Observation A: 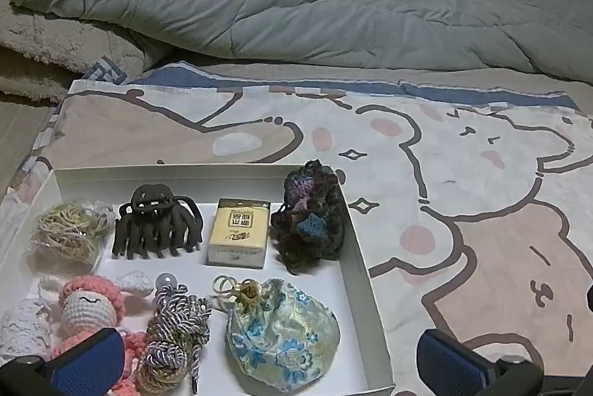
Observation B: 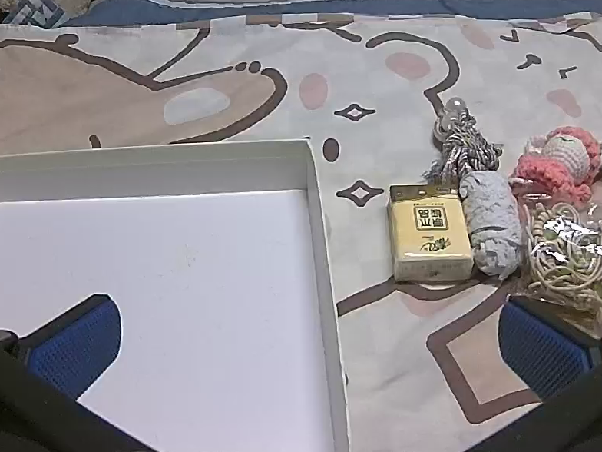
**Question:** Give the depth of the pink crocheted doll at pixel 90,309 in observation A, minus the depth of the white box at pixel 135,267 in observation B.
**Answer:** -9.1 cm

